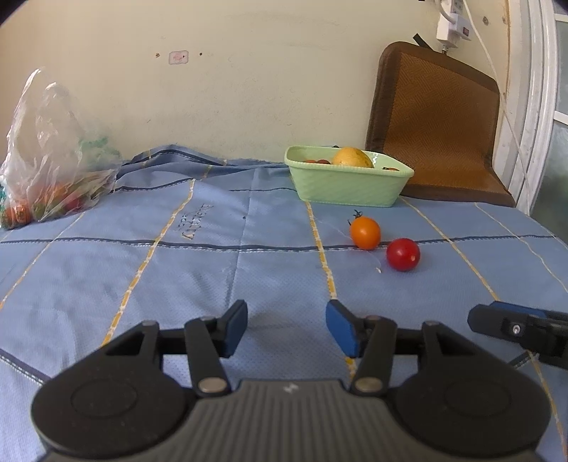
The distance between the lens and the yellow fruit at (x=352, y=157) is 0.333 meters.
Between the brown woven mat at (x=436, y=120) and the orange tomato at (x=365, y=232), the one more in the foreground is the orange tomato.
Comparing the red tomato at (x=403, y=254) with the pale green basket at (x=348, y=186), the nearer to the camera is the red tomato.
In this photo, of pixel (x=350, y=101) and the blue cloth at (x=178, y=270), the more distant one is pixel (x=350, y=101).
Of pixel (x=317, y=291) and pixel (x=77, y=242), the one nearer the lens is pixel (x=317, y=291).
When pixel (x=487, y=292) and pixel (x=483, y=186) are compared by camera distance, the farther is pixel (x=483, y=186).
The camera sees pixel (x=241, y=112) at a depth of 0.401 meters.
